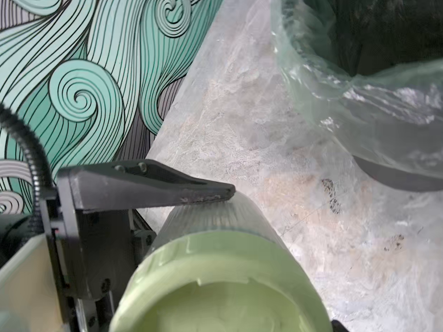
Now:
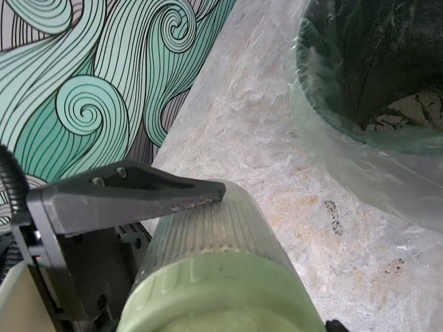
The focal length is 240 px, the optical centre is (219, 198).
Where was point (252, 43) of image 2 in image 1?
[247, 24]
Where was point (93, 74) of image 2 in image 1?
[86, 58]
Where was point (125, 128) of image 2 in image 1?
[121, 115]
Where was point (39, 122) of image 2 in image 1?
[32, 107]
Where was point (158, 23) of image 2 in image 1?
[151, 6]
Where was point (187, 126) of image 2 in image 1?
[182, 112]
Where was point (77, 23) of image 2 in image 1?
[68, 5]
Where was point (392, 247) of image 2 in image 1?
[391, 223]
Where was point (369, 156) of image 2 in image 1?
[356, 93]
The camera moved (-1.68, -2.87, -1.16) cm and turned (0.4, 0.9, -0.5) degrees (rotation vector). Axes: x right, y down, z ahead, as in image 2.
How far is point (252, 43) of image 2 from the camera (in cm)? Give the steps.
Same point in image 1: (247, 24)
Lens distortion: small, but non-square pixels can throw off triangulation
Depth by eye ≈ 56.2 cm
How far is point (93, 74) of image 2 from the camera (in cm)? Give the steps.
Same point in image 1: (86, 58)
Lens distortion: small, but non-square pixels can throw off triangulation
Depth by eye ≈ 55.3 cm
